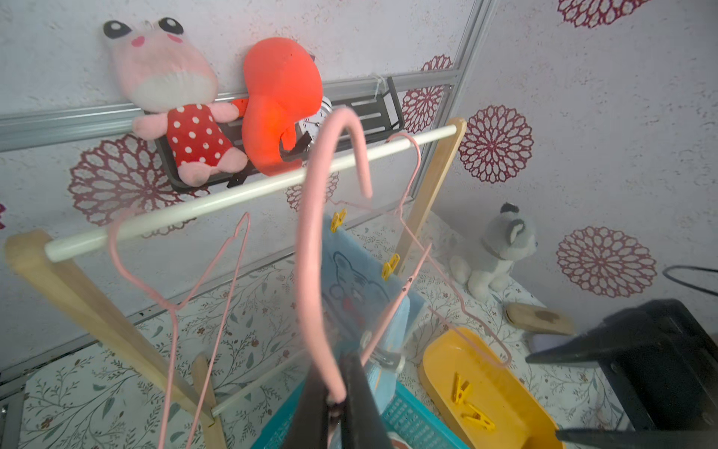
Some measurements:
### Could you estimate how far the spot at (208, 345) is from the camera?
Estimated at 54.4 cm.

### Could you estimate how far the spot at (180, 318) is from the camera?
Estimated at 57.9 cm.

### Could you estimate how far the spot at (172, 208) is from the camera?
Estimated at 18.4 cm.

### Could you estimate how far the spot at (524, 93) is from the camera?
Estimated at 63.1 cm.

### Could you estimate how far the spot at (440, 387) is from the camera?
Estimated at 53.4 cm.

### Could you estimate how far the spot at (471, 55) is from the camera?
Estimated at 68.8 cm.

